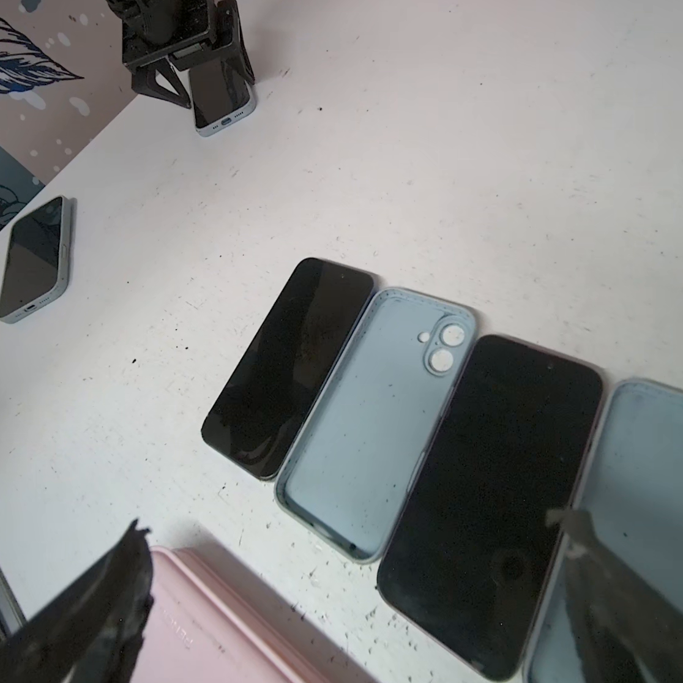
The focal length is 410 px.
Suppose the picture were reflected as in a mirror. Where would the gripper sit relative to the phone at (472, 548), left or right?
Right.
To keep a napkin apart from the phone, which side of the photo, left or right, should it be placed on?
Left.
